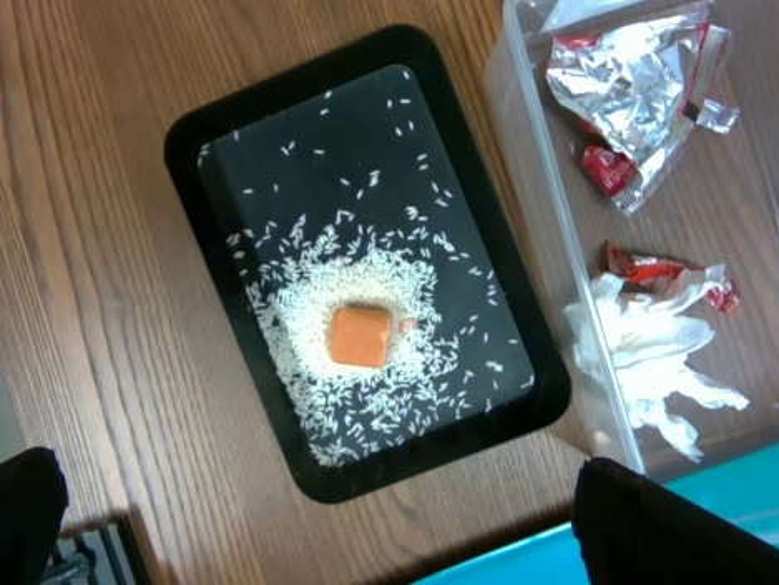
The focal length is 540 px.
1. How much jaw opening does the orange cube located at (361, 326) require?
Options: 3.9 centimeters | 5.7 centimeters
3.9 centimeters
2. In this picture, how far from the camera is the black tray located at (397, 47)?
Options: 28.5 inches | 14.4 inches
14.4 inches
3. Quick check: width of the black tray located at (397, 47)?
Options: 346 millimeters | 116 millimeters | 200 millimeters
200 millimeters
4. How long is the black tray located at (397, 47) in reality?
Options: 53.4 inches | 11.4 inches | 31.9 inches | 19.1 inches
11.4 inches
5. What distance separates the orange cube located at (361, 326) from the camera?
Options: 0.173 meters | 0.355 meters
0.355 meters
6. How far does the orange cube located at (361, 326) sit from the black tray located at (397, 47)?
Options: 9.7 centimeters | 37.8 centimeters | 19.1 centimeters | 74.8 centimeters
19.1 centimeters
